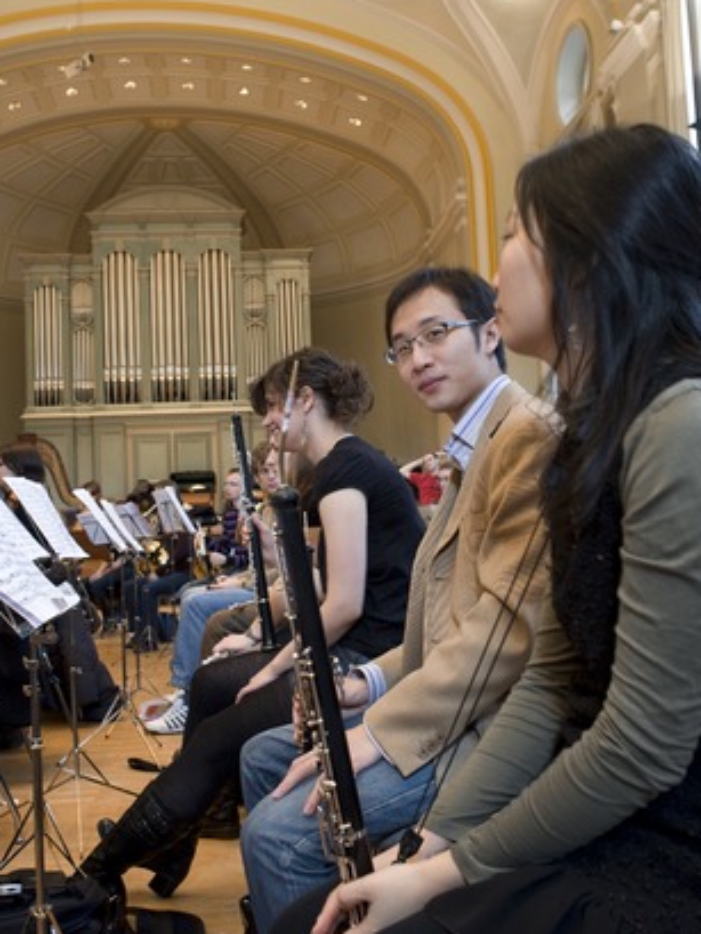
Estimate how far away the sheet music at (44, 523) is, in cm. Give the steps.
Edges: (18, 477), (76, 560)
Actual span ≈ 31.3 cm
Span in pixels = √((76 − 18)² + (560 − 477)²) = 101 px
Focal length ≈ 1080 px
Distance = focal length × actual span / span in pixels = 1080 × 31.3 / 101 = 334.7 cm
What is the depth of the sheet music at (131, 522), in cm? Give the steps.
Edges: (105, 499), (139, 541)
Actual span ≈ 34.7 cm
Span in pixels = √((139 − 105)² + (541 − 499)²) = 54 px
Distance = focal length × actual span / span in pixels = 1080 × 34.7 / 54 = 694.0 cm
